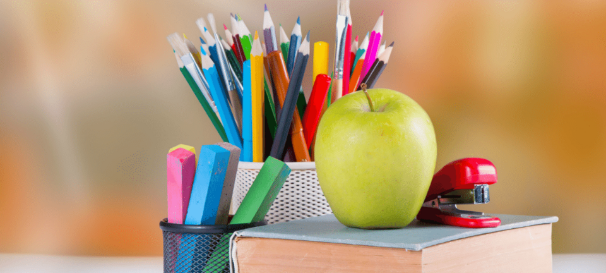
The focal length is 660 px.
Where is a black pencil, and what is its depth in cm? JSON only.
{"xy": [291, 100], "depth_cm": 38.4}
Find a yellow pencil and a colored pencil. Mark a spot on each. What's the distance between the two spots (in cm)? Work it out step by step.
Yellow pencil: at (257, 97), depth ≈ 39.0 cm
Colored pencil: at (282, 84), depth ≈ 40.4 cm
Difference in the image plane ≈ 1.7 cm
Depth difference = 40.4 - 39.0 = 1.4 cm
Straight-line distance = √(difference in the image plane² + depth difference²) = √(1.7² + 1.4²) = 2.2 cm
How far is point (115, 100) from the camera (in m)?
0.526
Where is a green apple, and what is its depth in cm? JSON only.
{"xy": [375, 158], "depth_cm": 31.6}
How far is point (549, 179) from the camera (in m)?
0.503
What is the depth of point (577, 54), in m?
0.505
